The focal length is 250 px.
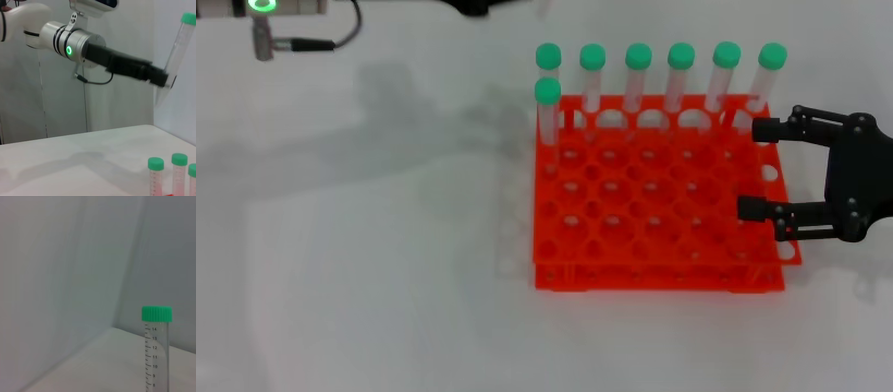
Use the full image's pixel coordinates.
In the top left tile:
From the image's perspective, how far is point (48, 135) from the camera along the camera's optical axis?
2206 mm

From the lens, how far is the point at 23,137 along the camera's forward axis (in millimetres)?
2165

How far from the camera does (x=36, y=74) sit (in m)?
2.078

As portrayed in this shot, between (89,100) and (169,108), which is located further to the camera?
(89,100)

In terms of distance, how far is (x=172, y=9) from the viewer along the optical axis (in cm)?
78.9

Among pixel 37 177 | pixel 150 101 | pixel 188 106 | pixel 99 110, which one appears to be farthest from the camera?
pixel 99 110

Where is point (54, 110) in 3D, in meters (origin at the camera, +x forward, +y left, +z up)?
(2.168, 0.387, -0.114)

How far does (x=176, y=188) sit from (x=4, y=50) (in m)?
1.895

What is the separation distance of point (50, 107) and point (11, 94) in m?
0.343

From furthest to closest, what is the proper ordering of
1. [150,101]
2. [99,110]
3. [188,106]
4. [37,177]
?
[99,110], [150,101], [188,106], [37,177]

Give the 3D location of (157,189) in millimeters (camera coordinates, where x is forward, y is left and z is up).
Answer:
(360, -85, -131)

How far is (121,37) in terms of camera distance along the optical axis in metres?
1.262

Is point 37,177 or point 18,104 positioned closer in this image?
point 37,177

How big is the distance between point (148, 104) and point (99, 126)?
0.770 m

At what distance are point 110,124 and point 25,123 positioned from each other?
87.6 cm

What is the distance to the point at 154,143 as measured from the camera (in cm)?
77.2

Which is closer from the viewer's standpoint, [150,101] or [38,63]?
[150,101]

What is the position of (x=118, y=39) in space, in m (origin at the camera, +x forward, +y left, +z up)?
(1.293, -0.107, 0.305)

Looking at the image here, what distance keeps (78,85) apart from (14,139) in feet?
2.413

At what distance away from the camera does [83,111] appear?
7.288ft

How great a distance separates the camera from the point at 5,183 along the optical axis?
1.784 feet

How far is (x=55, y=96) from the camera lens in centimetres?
214.5

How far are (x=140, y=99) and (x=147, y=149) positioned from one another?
498mm
